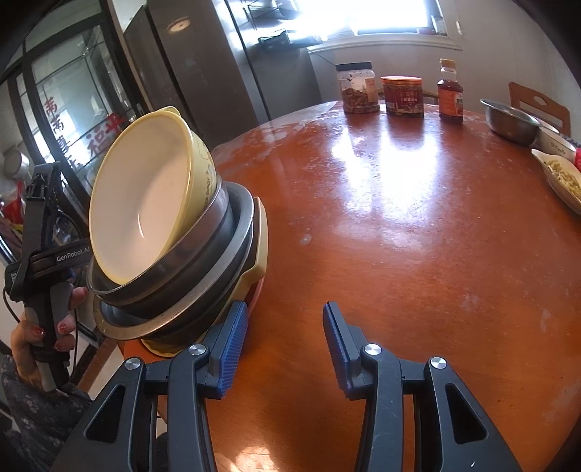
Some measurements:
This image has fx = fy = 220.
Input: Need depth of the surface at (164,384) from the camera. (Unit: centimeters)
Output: 6.0 centimeters
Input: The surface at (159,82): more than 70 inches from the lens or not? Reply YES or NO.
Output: NO
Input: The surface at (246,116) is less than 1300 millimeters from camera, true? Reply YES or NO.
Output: YES
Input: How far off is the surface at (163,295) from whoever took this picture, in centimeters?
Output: 10.6 centimeters
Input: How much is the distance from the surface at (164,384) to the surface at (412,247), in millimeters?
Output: 185 millimeters
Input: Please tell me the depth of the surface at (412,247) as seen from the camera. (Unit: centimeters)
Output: 16.3 centimeters
